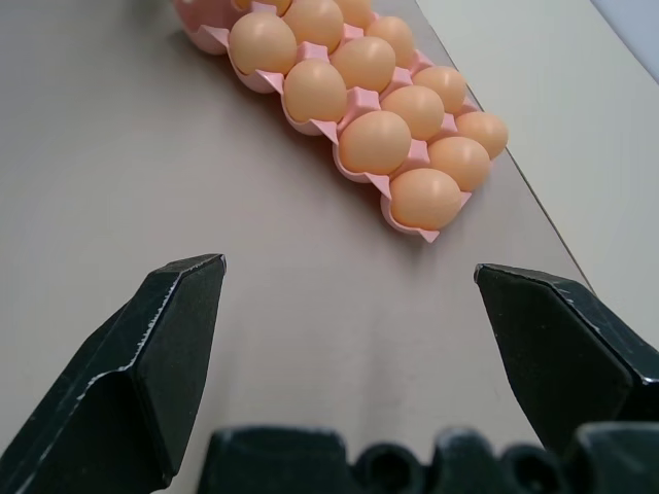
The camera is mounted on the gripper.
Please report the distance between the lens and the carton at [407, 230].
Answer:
0.248 m.
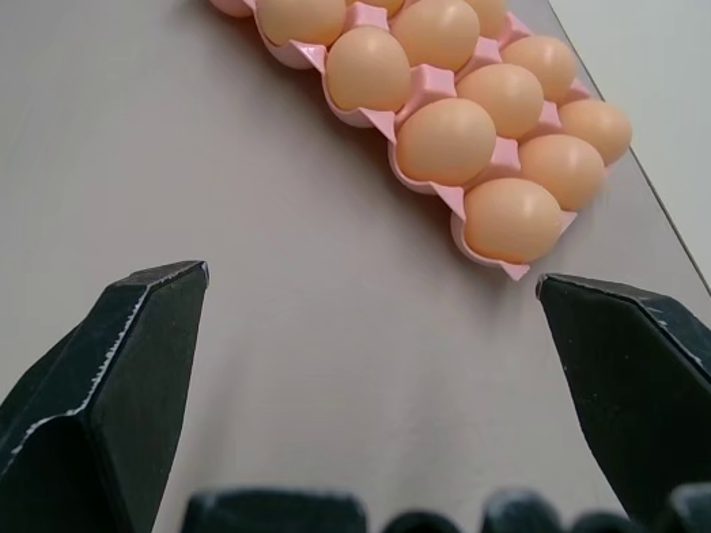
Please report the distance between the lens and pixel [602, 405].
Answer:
0.084 m.
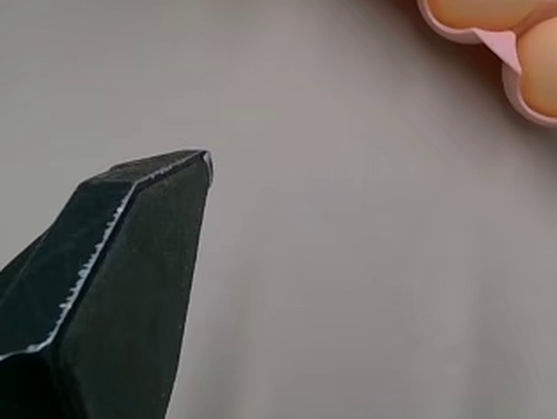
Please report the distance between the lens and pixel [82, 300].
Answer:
0.065 m.
